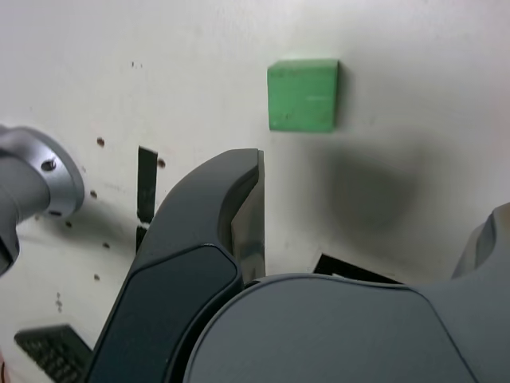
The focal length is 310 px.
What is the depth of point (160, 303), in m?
0.066
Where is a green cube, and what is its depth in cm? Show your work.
Location: (301, 85)
Edges: (268, 95), (335, 95)
Size in the image = 335 - 268 = 67 px
Physical size ≈ 4.0 cm
Distance from the camera = focal length × physical size / size in the image = 310 × 4.0 / 67 = 18.5 cm
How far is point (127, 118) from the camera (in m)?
0.275
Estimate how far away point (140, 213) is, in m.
0.328
